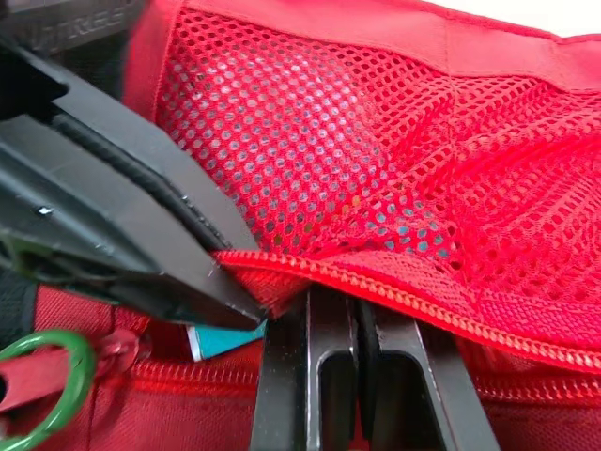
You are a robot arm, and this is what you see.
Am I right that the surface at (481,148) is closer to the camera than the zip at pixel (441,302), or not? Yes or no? no
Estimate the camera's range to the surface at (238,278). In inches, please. 2.7 inches
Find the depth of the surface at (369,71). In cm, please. 12.0 centimetres
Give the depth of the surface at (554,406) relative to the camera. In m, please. 0.072 metres
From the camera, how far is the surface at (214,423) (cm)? 8.2 centimetres
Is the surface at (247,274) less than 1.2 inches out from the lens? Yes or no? no
